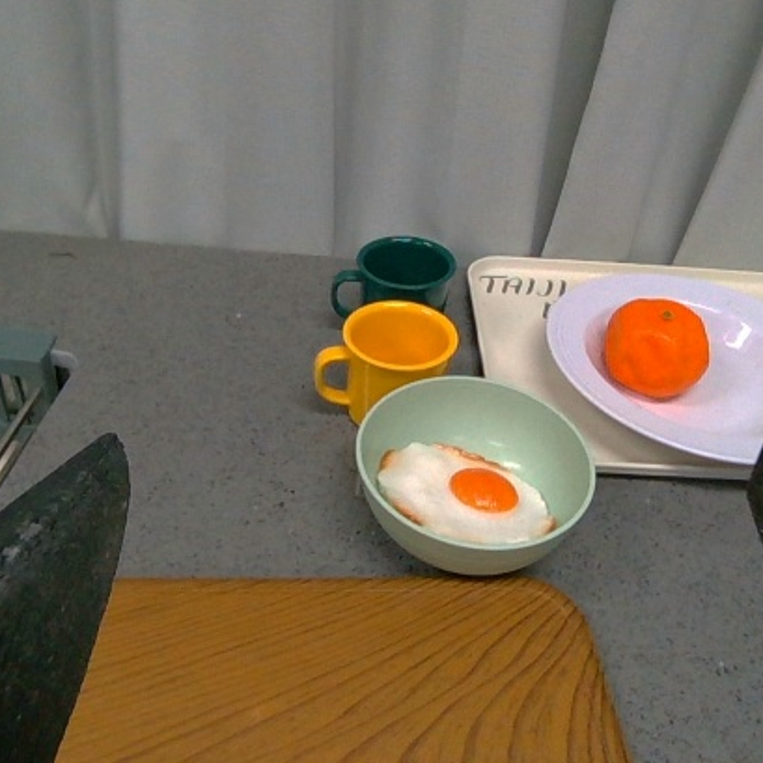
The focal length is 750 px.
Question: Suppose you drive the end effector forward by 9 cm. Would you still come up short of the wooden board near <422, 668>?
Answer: Yes.

